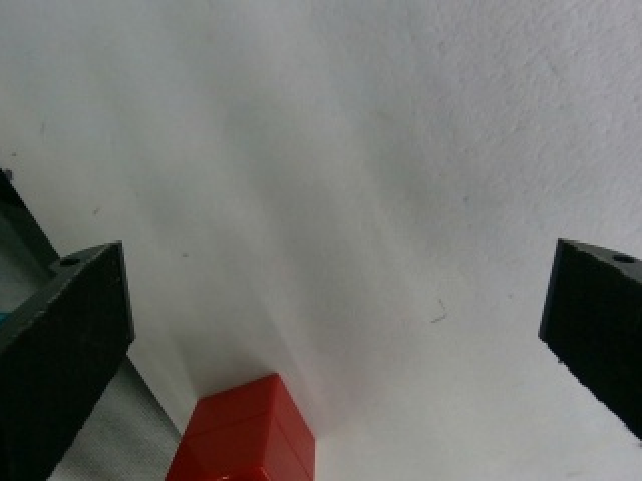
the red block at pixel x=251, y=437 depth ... 12.4 cm
